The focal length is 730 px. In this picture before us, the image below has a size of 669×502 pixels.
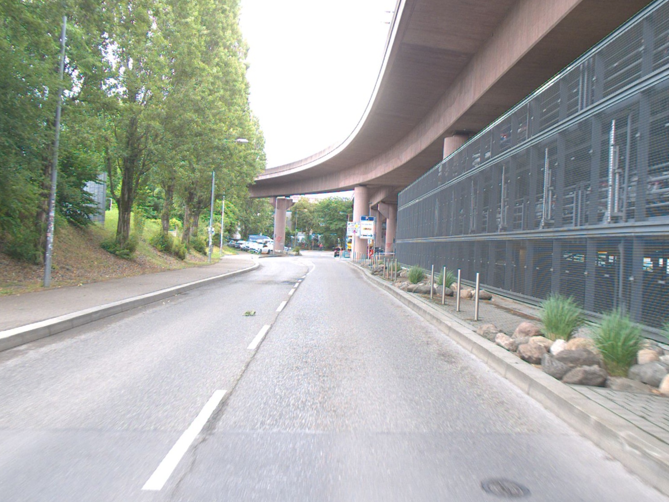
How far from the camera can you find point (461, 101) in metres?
38.5

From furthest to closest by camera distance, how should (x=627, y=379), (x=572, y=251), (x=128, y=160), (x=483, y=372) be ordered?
(x=128, y=160)
(x=572, y=251)
(x=483, y=372)
(x=627, y=379)

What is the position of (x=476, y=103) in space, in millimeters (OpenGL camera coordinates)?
(6847, 6769, -34795)

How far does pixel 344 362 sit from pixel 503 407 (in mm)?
2944

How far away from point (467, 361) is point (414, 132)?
50258mm

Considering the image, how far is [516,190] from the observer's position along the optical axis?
75.8 feet

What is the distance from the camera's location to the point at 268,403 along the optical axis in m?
6.98

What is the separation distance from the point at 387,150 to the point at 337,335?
62616 mm

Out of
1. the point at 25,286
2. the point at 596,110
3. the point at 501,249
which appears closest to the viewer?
the point at 596,110

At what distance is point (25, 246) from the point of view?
23.6 m

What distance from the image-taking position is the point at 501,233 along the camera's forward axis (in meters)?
24.7

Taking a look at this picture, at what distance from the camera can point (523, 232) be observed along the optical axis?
71.6ft

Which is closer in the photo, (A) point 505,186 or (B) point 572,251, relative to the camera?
(B) point 572,251

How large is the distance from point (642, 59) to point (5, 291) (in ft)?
52.7

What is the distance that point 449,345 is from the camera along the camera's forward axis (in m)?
11.4

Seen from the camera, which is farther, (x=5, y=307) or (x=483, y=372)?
(x=5, y=307)

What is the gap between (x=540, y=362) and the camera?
918 centimetres

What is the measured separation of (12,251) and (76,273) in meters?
2.41

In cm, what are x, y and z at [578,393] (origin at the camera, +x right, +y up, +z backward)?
(234, -130, -695)

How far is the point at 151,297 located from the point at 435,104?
110ft

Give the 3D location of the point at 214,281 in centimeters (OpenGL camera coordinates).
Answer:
(-467, -115, -2851)

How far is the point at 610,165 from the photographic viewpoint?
1517 cm

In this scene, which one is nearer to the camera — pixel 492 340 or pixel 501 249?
pixel 492 340
